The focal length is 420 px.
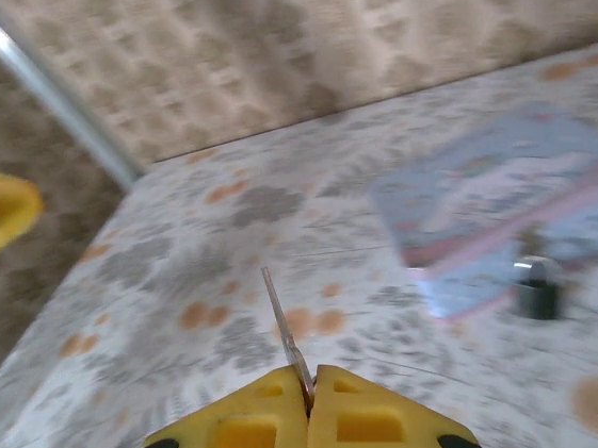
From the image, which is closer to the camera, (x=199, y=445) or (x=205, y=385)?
(x=199, y=445)

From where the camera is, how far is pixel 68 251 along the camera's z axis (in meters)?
0.824

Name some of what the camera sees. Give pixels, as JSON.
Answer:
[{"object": "key", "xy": [286, 335]}]

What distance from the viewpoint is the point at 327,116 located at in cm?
69.2

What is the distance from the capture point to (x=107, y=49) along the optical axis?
739 mm

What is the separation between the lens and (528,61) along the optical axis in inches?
21.73

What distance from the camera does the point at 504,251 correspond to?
0.298m

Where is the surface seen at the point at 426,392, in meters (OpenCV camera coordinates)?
(0.098, 0.129, 0.313)

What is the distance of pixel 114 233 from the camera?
765mm

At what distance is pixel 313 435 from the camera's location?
0.063 metres

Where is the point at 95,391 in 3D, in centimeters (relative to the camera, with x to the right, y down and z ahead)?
(-24.3, 20.0, 48.9)

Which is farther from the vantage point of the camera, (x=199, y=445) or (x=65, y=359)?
(x=65, y=359)

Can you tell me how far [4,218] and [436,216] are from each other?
0.914 ft

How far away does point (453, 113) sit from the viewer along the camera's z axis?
541mm

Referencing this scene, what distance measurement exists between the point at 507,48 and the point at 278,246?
0.400 m

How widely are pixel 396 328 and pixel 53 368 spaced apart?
476 millimetres

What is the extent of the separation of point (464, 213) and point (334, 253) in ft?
0.581

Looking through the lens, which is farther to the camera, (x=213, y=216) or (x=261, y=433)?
(x=213, y=216)
